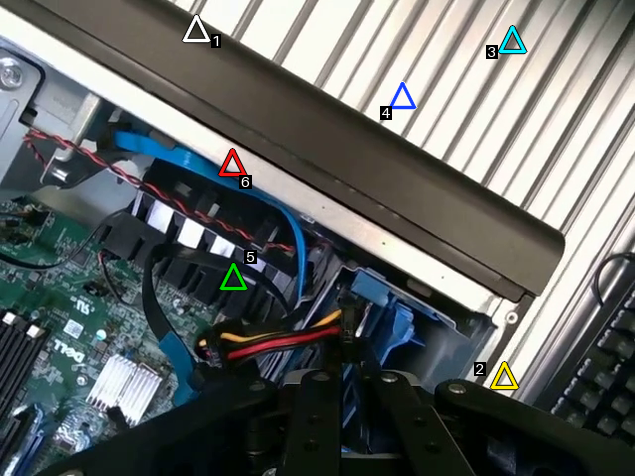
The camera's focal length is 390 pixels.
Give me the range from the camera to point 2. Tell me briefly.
Roughly 13.5 inches from the viewpoint.
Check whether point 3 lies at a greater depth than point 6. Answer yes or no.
Yes.
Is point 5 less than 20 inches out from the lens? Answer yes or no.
Yes.
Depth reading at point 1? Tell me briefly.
That's 6.2 inches.
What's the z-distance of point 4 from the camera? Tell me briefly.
13.0 inches from the camera.
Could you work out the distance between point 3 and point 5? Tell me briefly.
My estimate is 11.9 inches.
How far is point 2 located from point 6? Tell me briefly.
approx 12.2 inches
